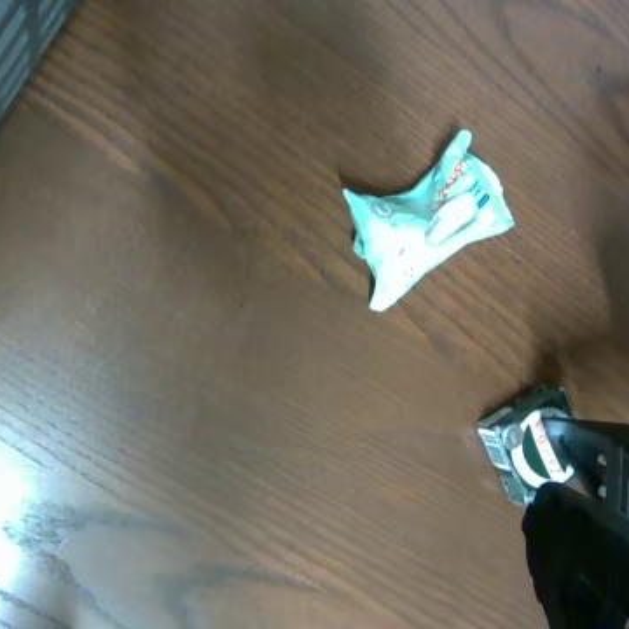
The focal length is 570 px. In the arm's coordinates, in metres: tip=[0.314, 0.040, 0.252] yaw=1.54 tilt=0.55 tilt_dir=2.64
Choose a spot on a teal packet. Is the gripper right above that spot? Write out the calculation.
Teal packet: at (420, 224)
Spot straight below the gripper: (132, 383)
Error right in the image ≈ 0.172 m
Error up in the image ≈ 0.099 m
Image right, in the arm's axes = (cos(yaw), sin(yaw)) = (cos(1.54), sin(1.54)) = (0.031, 1.000)
Image up, in the arm's axes = (-sin(yaw), cos(yaw)) = (-1.000, 0.031)
Move = error right * image right + error up * image up = 0.172 * (0.031, 1.000) + 0.099 * (-1.000, 0.031) = (-0.094, 0.175) m
Target = tip + move = (0.314, 0.040) + (-0.094, 0.175) = (0.220, 0.215) m
Distance to move = sqrt((-0.094)^2 + 0.175^2) = 0.199 m
Lined up (within 0.02 m)? 0.199 >= 0.02, so no
